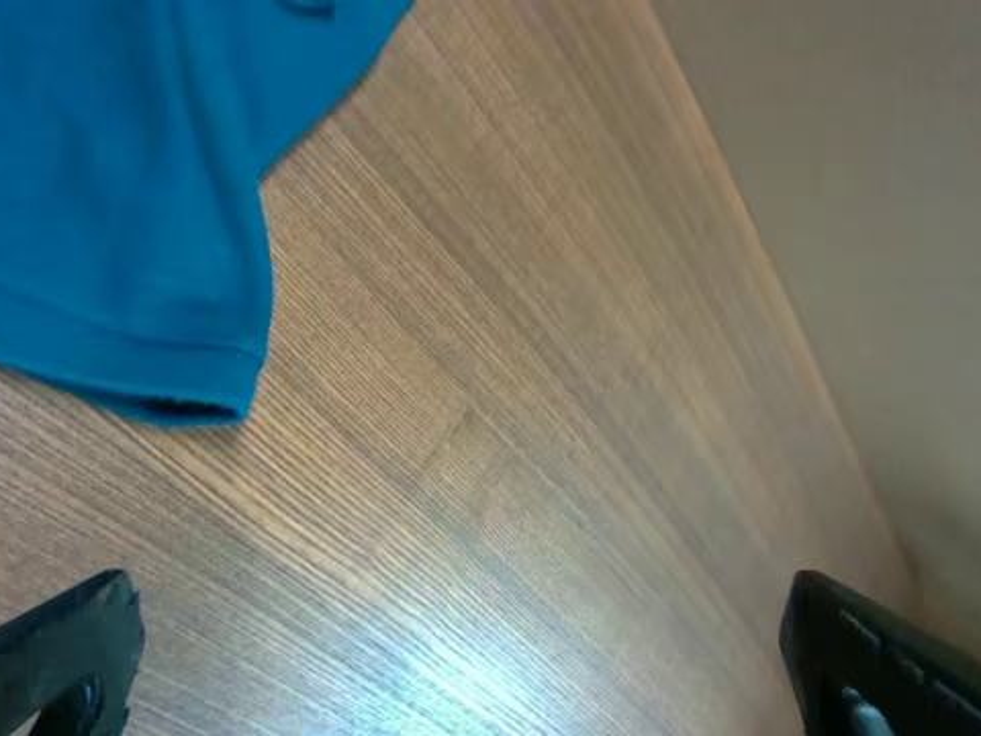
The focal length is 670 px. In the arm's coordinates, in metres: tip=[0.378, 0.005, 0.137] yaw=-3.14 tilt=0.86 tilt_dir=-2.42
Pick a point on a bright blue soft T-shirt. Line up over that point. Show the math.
Bright blue soft T-shirt: pixel (50, 133)
Where the gripper would land: (148, 495)
Gap right in the picture ≈ -0.034 m
Gap up in the picture ≈ 0.102 m
Picture right, in the arm's axes = (cos(yaw), sin(yaw)) = (cos(-3.14), sin(-3.14)) = (-1.000, -0.002)
Picture up, in the arm's axes = (-sin(yaw), cos(yaw)) = (0.002, -1.000)
Move = gap right × picture right + gap up × picture up = -0.034 × (-1.000, -0.002) + 0.102 × (0.002, -1.000) = (0.034, -0.102) m
Target = tip + move = (0.378, 0.005) + (0.034, -0.102) = (0.412, -0.097) m
Distance to move = √(0.034² + (-0.102)²) = 0.108 m
Lined up to begin with (within 0.02 m)? 0.108 ≥ 0.02, so no
